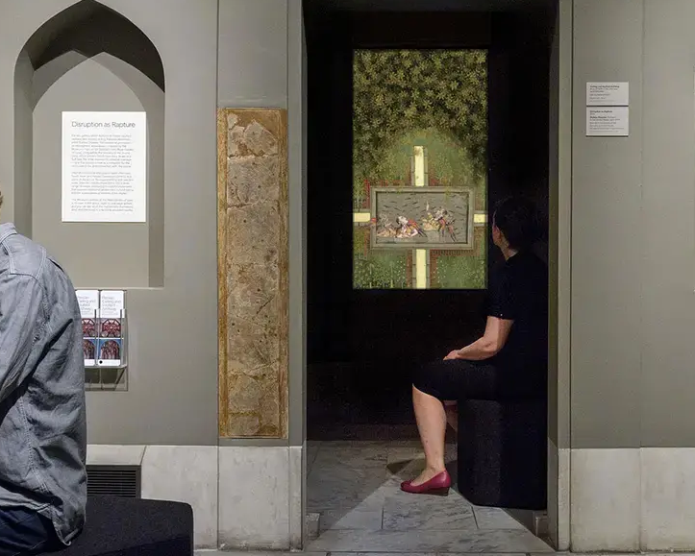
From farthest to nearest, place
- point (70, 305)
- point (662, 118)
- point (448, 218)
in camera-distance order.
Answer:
1. point (448, 218)
2. point (662, 118)
3. point (70, 305)

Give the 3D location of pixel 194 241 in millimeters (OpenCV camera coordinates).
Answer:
(-745, -181, 4350)

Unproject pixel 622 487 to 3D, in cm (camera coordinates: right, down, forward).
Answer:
(133, 102, 417)

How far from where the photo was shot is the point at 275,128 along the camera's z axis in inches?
168

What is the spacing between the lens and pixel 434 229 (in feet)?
24.8

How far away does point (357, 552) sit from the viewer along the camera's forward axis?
421 cm

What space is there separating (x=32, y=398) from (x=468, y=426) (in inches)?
121

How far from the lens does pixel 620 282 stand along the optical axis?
13.6ft

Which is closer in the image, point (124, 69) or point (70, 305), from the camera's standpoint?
point (70, 305)

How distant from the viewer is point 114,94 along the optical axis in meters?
4.64

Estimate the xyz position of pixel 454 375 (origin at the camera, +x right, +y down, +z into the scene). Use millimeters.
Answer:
(615, 561, 4983)

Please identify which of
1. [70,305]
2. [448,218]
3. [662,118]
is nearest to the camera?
[70,305]

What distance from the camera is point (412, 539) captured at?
4.38 m

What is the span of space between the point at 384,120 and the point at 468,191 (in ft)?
3.18

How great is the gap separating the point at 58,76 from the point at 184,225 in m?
1.11

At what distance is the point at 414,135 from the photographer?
7567 mm

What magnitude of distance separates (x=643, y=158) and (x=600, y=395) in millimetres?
1170

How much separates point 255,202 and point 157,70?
0.95 meters

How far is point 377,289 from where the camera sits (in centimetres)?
769

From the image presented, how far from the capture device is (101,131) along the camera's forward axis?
15.2ft

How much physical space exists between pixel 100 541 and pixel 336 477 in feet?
11.1

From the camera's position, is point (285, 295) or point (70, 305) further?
point (285, 295)
